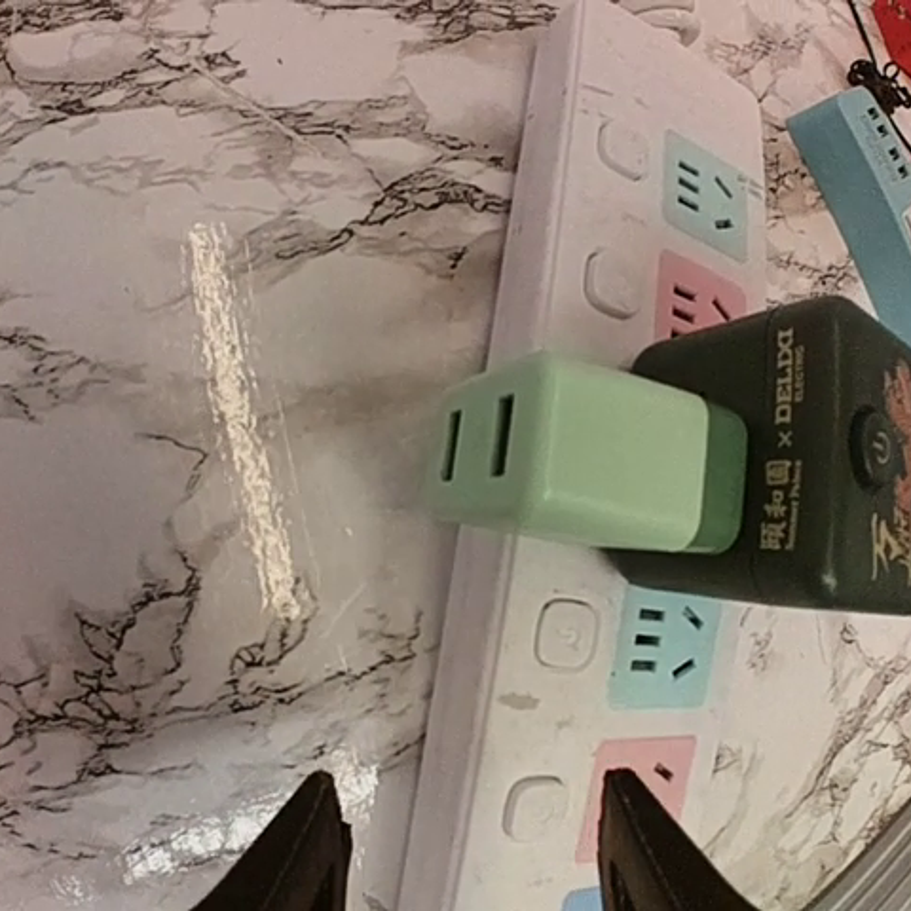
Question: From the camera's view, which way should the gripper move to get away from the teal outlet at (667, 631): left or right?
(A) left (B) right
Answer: (A) left

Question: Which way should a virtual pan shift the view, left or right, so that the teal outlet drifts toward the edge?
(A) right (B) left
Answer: (B) left

